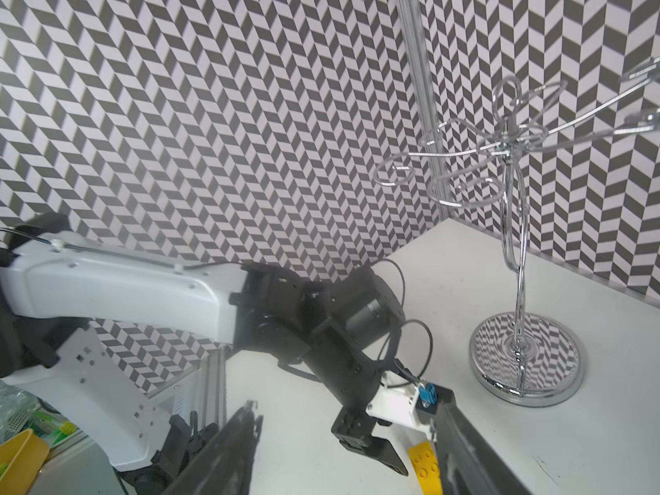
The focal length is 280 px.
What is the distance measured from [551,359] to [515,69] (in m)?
0.408

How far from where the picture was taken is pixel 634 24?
31.7 centimetres

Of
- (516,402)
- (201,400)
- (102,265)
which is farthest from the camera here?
(201,400)

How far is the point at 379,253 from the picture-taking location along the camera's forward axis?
77.3 centimetres

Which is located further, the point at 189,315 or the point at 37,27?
the point at 37,27

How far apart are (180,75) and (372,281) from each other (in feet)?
1.547

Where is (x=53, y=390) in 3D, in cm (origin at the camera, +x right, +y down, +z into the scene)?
(-29.6, 14.2, 28.1)

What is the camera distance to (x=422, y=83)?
0.639 m

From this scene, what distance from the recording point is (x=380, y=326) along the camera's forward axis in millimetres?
293

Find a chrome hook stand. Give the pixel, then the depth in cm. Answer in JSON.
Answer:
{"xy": [523, 359], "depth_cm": 39.0}

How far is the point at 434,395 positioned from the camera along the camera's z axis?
0.273 metres

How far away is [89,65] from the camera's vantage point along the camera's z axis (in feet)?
1.405

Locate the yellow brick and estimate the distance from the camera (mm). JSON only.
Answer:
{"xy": [426, 466], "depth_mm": 341}

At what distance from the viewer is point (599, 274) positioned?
460 millimetres

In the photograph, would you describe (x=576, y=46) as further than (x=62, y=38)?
No

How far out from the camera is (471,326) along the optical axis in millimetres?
479

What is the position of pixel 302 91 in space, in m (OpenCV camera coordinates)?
(-0.056, -0.291, 0.563)

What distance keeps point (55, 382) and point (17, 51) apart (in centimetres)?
44.6

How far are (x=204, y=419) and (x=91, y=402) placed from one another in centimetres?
27.3
